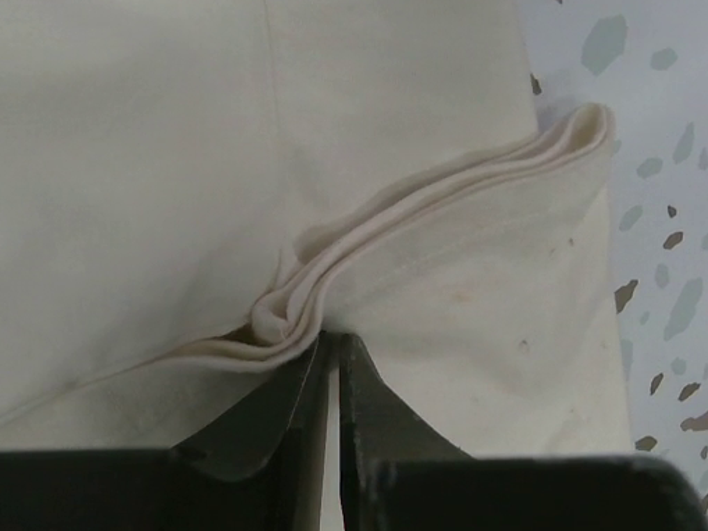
Input: I'd like the distance from the camera to the spot at (456,223).
Output: 15.1 centimeters
Input: Camera-to-spot at (246,92) range?
Output: 12.5 centimeters
Input: How far off is the spot at (456,223) from the spot at (419,470)?
Output: 12.2 centimeters
Input: Which of the spot at (447,113) and the spot at (448,349) is at the greater distance from the camera?
Output: the spot at (448,349)
Input: The spot at (419,470) vs the spot at (109,75): is the first one nearer the camera?
Output: yes
Input: Is the spot at (198,181) more distant from the camera than 8 centimeters?
Output: yes
Input: Let me check the distance from the spot at (246,92) to the spot at (448,349).
Output: 9.5 centimeters
